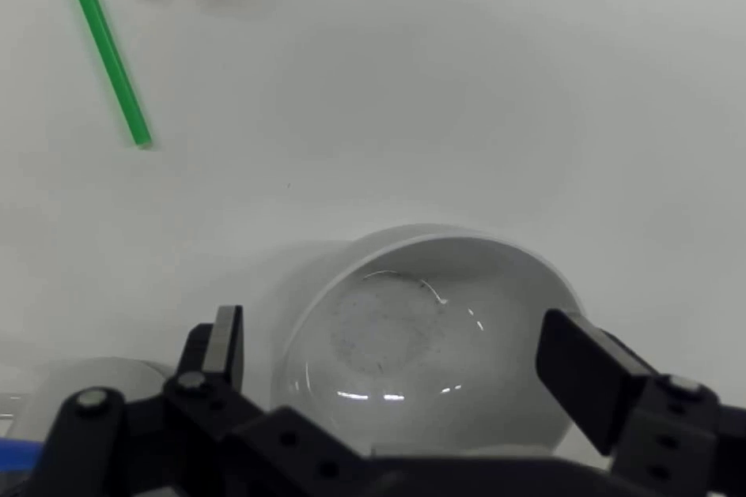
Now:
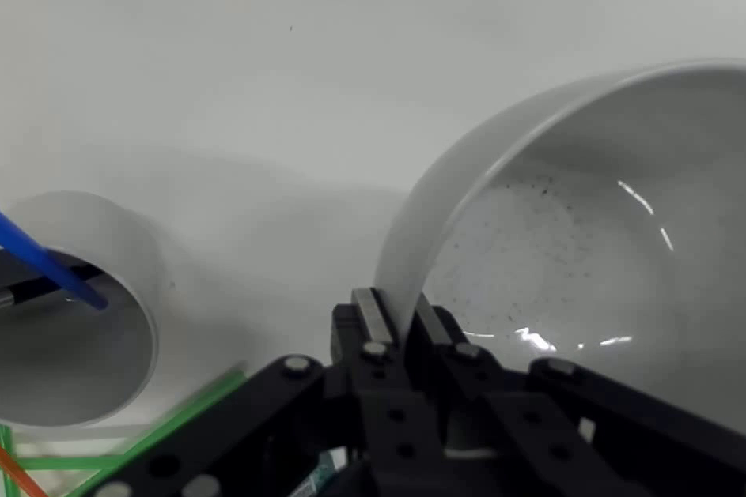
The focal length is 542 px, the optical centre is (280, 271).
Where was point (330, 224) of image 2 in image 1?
[348, 350]
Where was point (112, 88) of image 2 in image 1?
[130, 257]
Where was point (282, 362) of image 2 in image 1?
on the gripper
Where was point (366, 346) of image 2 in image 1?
on the gripper
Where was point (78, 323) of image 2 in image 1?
hidden
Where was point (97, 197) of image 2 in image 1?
[123, 357]
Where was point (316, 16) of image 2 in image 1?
[312, 171]
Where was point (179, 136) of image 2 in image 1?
[196, 290]
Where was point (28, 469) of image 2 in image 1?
out of view
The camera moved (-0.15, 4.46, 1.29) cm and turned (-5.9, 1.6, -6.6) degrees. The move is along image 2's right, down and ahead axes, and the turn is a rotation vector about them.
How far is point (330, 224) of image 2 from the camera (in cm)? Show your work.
Match in image 1: (348, 350)
Lens distortion: small
Corrected for the turn = (348, 350) rotated by (5.9, -1.6, 6.6) degrees = (326, 300)
Shift in y = 300 - 224 = 76 px
Pixels from centre = 300 - 271 = 29 px
Depth = (focal length * move down - pixels from centre * move ahead) / shift = (542 * 4.46 - 29 * 1.29) / 76 = (2417.32 - 37.41) / 76 = 2379.91 / 76 = 31.3 cm
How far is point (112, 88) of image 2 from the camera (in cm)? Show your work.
Match in image 1: (130, 257)
Lens distortion: small
Corrected for the turn = (130, 257) rotated by (5.9, -1.6, 6.6) degrees = (118, 182)
Shift in y = 182 - 88 = 94 px
Pixels from centre = 182 - 271 = -89 px
Depth = (focal length * move down - pixels from centre * move ahead) / shift = (542 * 4.46 - (-89) * 1.29) / 94 = (2417.32 - (-114.81)) / 94 = 2532.13 / 94 = 26.9 cm
